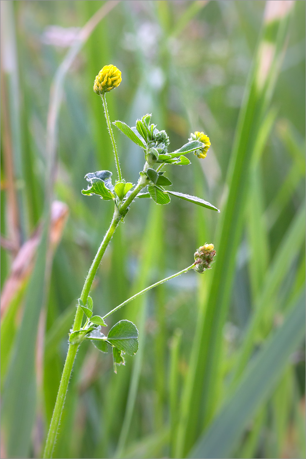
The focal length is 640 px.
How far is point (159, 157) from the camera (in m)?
0.116
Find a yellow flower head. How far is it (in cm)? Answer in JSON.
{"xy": [107, 79], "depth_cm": 11.7}
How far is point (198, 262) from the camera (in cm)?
11.9
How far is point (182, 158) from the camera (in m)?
0.119
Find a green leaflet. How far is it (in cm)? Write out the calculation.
Location: (193, 200)
Edges: (165, 191), (219, 211)
Size in the image = sqrt((219 - 165)^2 + (211 - 191)^2) = 58 px
True size: about 1.0 cm
Distance = focal length * true size / size in the image = 640 * 1.0 / 58 = 11.0 cm
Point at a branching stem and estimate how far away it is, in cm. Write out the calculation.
Location: (147, 289)
Edges: (102, 318), (193, 264)
Size in the image = sqrt((193 - 102)^2 + (318 - 264)^2) = 106 px
True size: about 1.8 cm
Distance = focal length * true size / size in the image = 640 * 1.8 / 106 = 10.9 cm
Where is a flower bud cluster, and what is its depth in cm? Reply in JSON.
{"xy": [152, 138], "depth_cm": 12.0}
